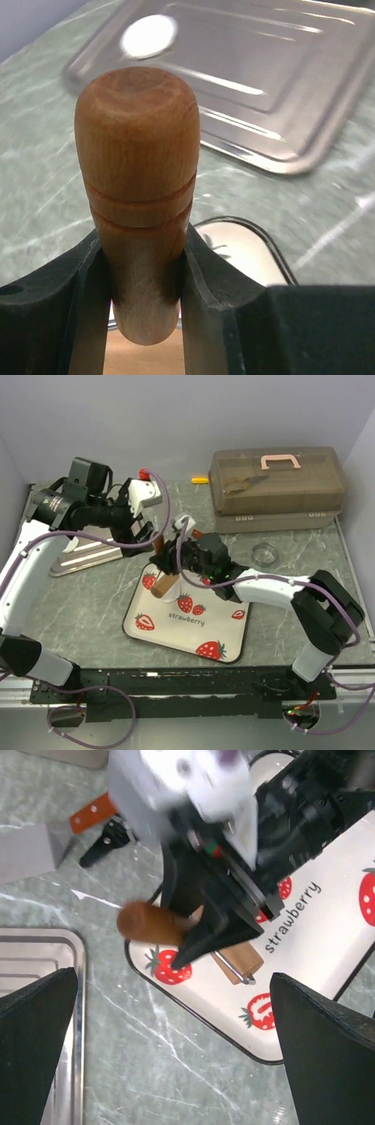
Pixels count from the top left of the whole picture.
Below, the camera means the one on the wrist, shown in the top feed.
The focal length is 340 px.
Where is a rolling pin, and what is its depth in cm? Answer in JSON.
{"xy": [138, 141], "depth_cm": 7.0}
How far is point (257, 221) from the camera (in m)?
0.302
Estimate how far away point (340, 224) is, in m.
0.282
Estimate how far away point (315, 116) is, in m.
0.334
